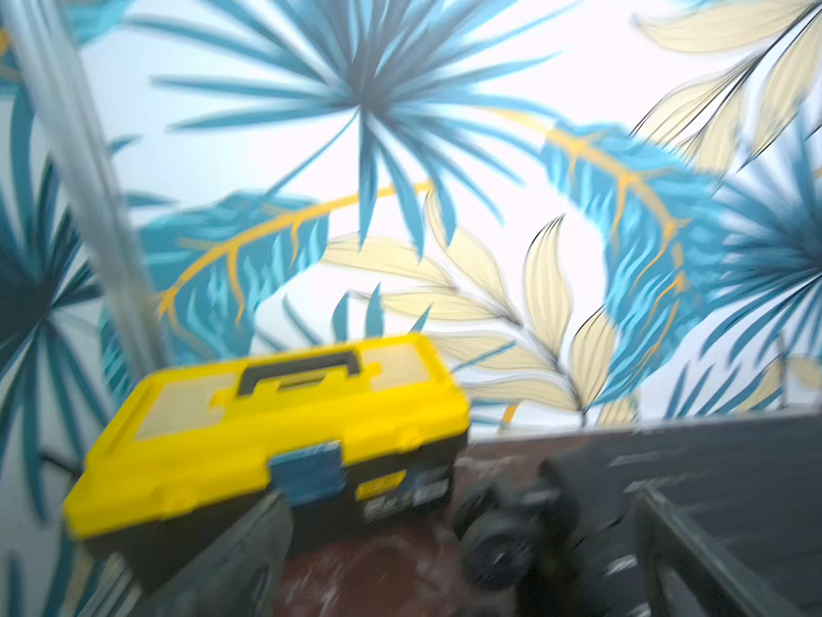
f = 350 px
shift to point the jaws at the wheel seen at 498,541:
Right 24 mm, down 137 mm.
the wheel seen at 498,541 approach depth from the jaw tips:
72 mm.
